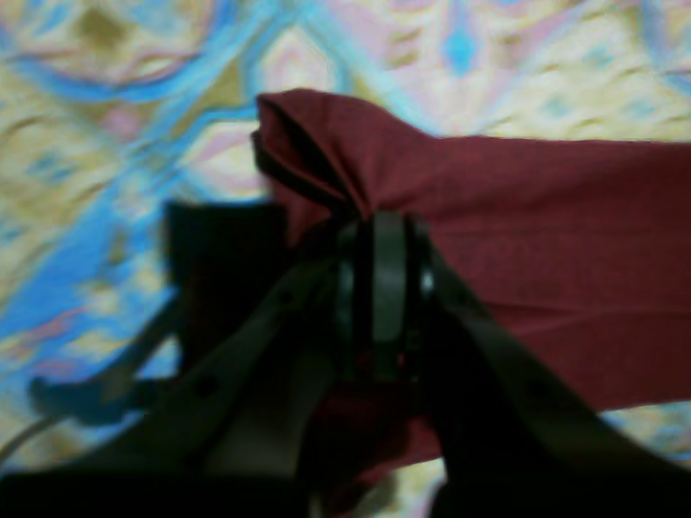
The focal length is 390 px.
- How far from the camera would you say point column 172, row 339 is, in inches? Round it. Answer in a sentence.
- The distance from the camera to point column 172, row 339 is 6 in.
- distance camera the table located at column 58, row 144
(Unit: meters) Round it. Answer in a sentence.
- The table located at column 58, row 144 sits 0.14 m from the camera.
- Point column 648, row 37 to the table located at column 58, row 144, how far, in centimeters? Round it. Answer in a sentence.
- distance from point column 648, row 37 to the table located at column 58, row 144 is roughly 23 cm
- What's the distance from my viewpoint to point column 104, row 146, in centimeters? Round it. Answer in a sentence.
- In this image, the depth of point column 104, row 146 is roughly 14 cm.
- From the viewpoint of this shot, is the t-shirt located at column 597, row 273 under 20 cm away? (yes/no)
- yes
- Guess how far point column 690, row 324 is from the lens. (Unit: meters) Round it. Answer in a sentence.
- Point column 690, row 324 appears at a camera distance of 0.16 m.
